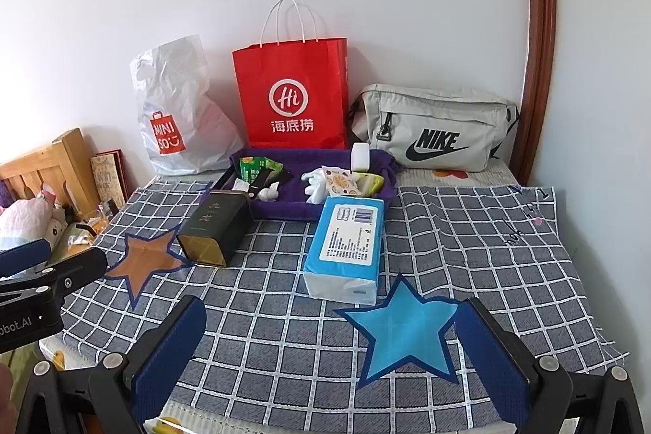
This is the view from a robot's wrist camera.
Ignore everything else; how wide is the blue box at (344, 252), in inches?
3.5 in
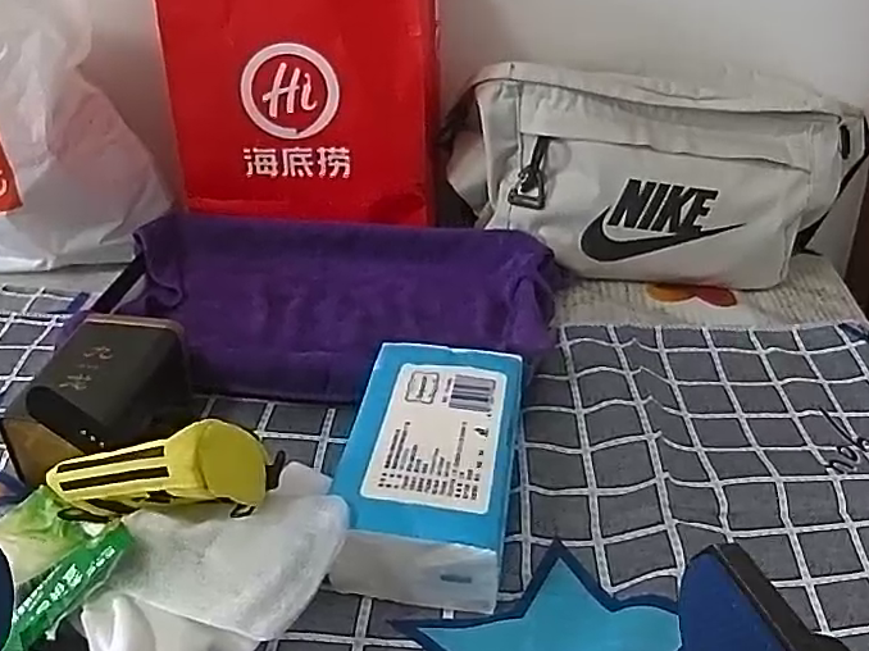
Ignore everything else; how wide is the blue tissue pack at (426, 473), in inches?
3.5 in
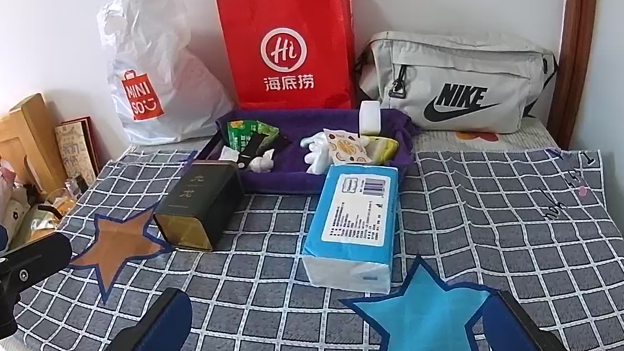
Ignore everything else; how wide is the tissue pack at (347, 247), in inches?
3.5 in
